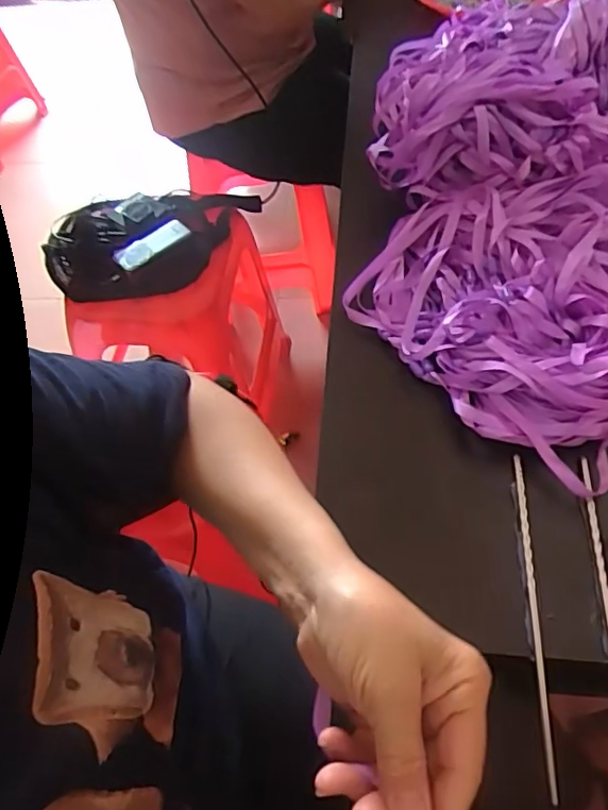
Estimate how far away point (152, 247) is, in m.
1.018
